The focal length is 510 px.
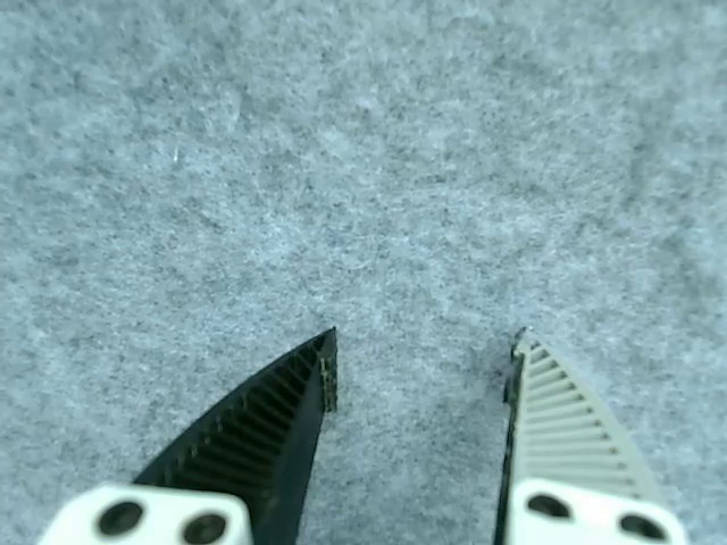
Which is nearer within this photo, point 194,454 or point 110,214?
point 194,454

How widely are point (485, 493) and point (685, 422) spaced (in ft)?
0.19

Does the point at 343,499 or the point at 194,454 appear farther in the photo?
the point at 343,499

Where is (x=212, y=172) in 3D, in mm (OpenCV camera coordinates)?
(-34, -23, 115)

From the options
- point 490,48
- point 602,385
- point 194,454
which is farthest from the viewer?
point 602,385

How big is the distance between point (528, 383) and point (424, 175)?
50mm

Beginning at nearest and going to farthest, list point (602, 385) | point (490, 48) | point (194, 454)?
point (194, 454) < point (490, 48) < point (602, 385)

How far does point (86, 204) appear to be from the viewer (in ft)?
0.39

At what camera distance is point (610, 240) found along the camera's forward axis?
0.391ft

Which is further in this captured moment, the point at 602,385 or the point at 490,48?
the point at 602,385

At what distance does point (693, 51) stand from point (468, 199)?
0.175 ft

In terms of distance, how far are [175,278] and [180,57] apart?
0.05 m

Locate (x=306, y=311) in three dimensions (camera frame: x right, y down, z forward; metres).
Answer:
(-0.014, 0.009, 0.127)

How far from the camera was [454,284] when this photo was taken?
124 millimetres

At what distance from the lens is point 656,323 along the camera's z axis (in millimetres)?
127

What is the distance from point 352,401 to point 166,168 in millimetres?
74

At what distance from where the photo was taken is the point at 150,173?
0.12 meters

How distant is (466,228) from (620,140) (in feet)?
0.12

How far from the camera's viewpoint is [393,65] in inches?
4.19

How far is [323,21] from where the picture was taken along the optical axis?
10.4 centimetres

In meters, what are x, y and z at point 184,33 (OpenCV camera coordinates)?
(-0.036, -0.049, 0.105)

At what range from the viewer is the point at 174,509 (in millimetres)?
70

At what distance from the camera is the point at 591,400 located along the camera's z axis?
0.10m
